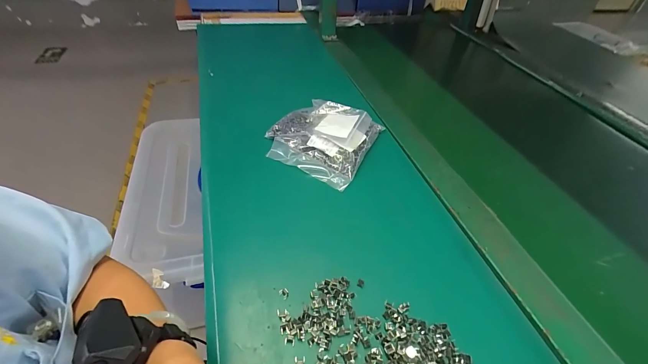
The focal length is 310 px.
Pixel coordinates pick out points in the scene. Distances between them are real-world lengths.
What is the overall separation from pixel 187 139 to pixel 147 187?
0.219 metres

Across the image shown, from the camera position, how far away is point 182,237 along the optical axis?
756 millimetres

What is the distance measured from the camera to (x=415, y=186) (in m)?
0.472

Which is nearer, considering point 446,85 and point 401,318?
point 401,318

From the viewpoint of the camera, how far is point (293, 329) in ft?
0.905

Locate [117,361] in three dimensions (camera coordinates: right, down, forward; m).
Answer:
(-0.128, 0.111, 0.190)

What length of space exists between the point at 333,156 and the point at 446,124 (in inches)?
35.67

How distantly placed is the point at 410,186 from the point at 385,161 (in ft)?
0.179

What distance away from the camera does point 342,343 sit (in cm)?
27.2

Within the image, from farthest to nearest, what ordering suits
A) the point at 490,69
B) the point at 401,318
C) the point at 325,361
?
1. the point at 490,69
2. the point at 401,318
3. the point at 325,361

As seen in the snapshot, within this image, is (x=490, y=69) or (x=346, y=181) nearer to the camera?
(x=346, y=181)

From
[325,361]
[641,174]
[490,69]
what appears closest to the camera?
[325,361]

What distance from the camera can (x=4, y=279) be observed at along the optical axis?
0.203m

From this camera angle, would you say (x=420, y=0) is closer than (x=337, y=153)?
No

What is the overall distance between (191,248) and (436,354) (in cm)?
61.1

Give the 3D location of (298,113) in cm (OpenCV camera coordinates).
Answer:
(-4.1, -11.1, 49.3)

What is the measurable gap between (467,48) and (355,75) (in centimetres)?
36.6

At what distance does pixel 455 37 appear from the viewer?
3.244ft

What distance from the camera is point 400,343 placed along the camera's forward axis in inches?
10.78

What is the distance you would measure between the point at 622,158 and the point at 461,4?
29.92 inches

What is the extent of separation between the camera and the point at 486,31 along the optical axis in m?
0.923

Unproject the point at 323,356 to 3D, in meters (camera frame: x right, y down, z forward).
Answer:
(-0.001, 0.150, 0.263)

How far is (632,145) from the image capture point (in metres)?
0.521
